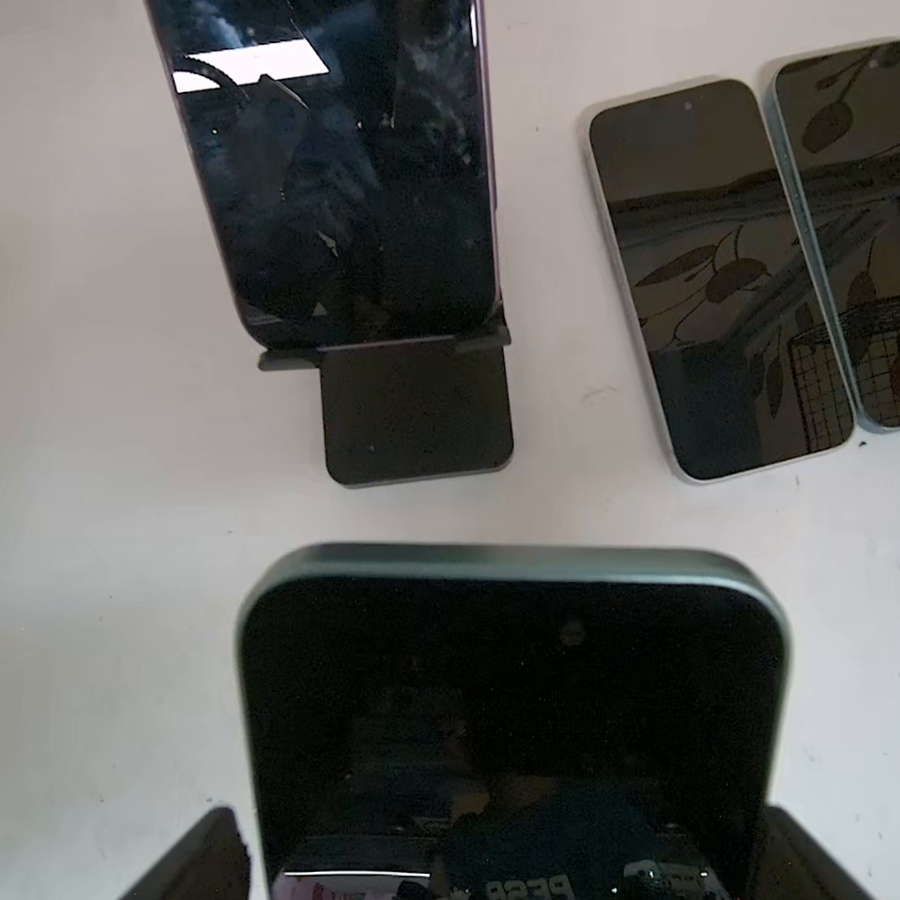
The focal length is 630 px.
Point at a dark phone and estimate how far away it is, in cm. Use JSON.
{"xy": [315, 38], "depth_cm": 13.7}
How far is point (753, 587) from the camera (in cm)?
7.7
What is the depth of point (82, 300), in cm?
25.2
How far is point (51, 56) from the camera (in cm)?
27.1
